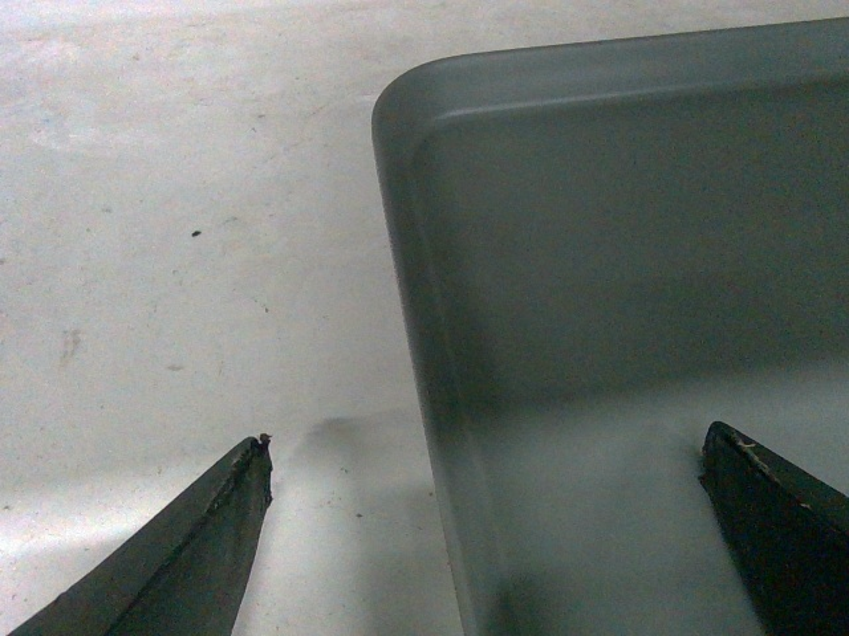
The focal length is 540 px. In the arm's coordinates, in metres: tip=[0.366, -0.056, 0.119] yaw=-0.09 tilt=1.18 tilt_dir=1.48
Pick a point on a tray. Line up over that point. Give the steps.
Tray: at (637, 265)
Where the gripper would land: (482, 461)
Offset right in the picture ≈ 0.044 m
Offset up in the picture ≈ 0.051 m
Picture right, in the arm's axes = (cos(yaw), sin(yaw)) = (cos(-0.09), sin(-0.09)) = (0.996, -0.090)
Picture up, in the arm's axes = (-sin(yaw), cos(yaw)) = (0.090, 0.996)
Move = offset right × picture right + offset up × picture up = 0.044 × (0.996, -0.090) + 0.051 × (0.090, 0.996) = (0.048, 0.047) m
New position = tip + move = (0.366, -0.056) + (0.048, 0.047) = (0.414, -0.009) m
Distance to move = √(0.048² + 0.047²) = 0.067 m
Lined up to begin with (within 0.02 m)? 0.067 ≥ 0.02, so no
